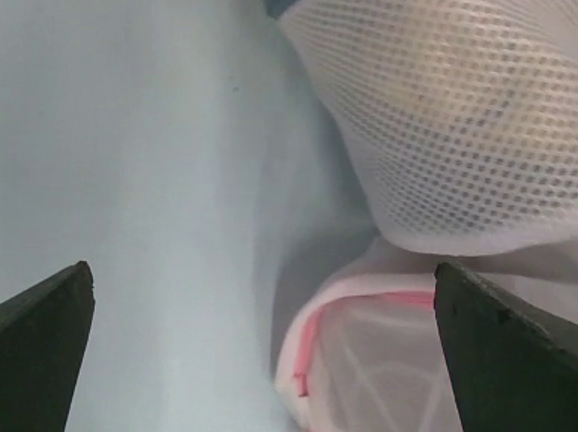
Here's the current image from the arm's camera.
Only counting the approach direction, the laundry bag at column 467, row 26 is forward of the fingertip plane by nine centimetres.
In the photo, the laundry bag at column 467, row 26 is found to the right of the gripper.
